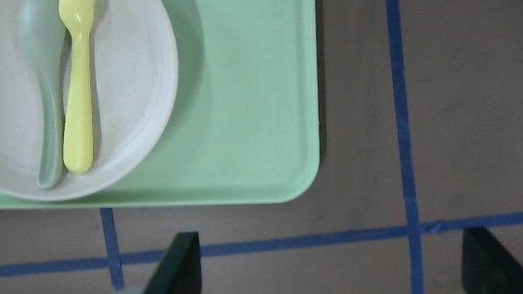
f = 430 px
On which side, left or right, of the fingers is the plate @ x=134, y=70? left
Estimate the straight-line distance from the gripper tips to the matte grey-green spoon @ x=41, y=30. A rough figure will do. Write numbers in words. twenty-eight centimetres
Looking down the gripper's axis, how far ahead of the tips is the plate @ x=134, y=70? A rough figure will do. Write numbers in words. seventeen centimetres
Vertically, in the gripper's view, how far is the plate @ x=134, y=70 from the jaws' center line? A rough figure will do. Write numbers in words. up: five centimetres
